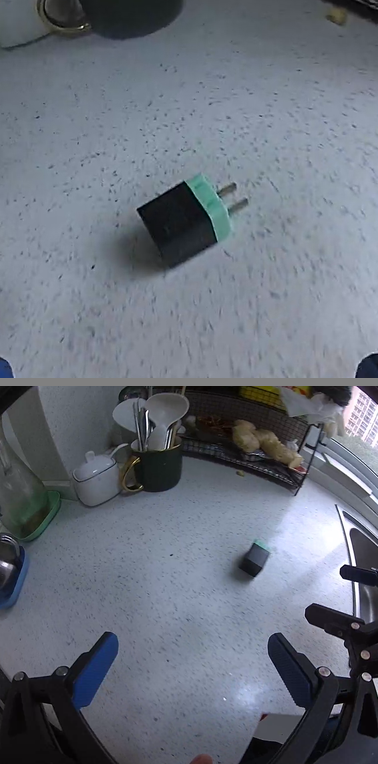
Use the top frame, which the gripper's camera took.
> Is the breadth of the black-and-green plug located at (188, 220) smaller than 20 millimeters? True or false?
False.
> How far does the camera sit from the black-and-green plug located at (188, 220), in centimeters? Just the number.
18.6
